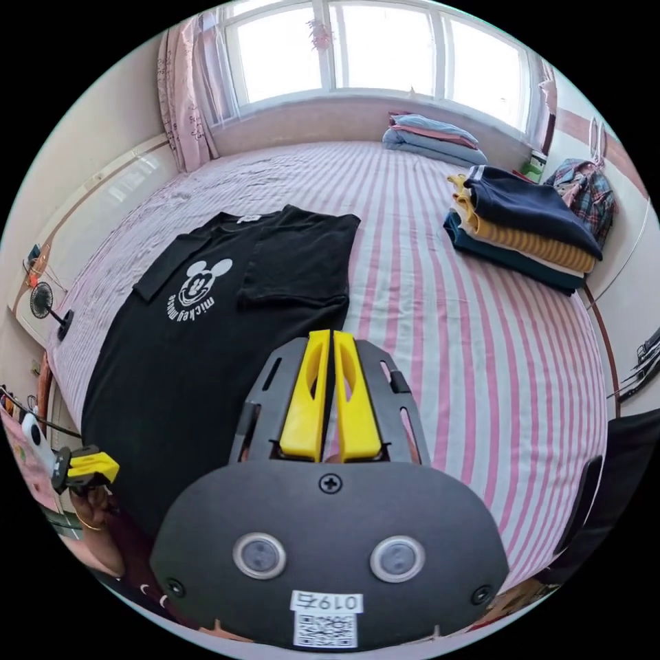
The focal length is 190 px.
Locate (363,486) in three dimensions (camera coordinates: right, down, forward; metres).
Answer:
(0.009, 0.042, 0.042)

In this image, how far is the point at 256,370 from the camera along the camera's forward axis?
185 millimetres

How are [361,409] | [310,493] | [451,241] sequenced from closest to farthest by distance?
[310,493] < [361,409] < [451,241]

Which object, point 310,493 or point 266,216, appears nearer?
point 310,493

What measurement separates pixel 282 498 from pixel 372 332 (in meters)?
0.175

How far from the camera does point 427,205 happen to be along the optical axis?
13.22 inches

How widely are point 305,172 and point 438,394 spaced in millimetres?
671

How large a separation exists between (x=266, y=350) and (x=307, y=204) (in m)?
0.333

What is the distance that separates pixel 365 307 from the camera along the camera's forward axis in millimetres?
214

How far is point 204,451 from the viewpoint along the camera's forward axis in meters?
0.146

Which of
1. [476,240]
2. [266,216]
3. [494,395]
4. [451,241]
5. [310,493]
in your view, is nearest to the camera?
[310,493]

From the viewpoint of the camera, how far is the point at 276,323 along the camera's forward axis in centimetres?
20.9

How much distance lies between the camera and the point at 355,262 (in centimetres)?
25.0

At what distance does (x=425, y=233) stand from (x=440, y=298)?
0.152 meters

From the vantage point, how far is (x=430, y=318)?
7.89 inches

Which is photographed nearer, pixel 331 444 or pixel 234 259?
pixel 331 444

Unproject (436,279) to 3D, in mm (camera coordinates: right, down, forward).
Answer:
(137, -70, 226)

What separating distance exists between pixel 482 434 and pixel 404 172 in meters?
0.669

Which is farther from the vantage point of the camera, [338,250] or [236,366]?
[338,250]

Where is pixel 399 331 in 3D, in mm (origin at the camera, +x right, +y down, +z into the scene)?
(72, -2, 196)

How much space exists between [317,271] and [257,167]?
0.772m

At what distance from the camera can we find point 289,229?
1.003ft

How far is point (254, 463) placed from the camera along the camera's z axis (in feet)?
0.152
